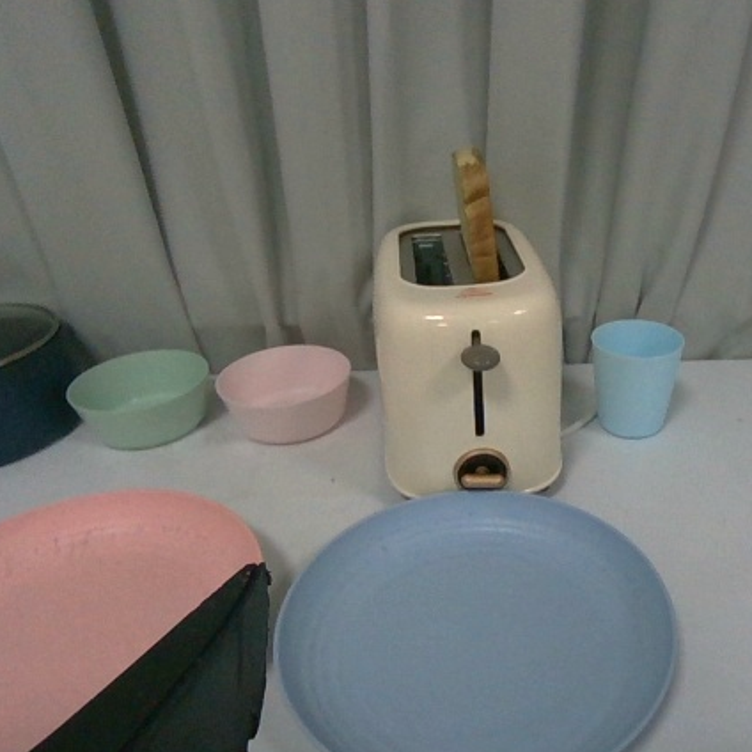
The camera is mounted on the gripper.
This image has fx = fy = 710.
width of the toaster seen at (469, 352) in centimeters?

12.5cm.

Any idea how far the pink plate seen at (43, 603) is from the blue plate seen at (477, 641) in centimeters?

28.1cm.

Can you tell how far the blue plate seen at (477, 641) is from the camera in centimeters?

41.5cm.

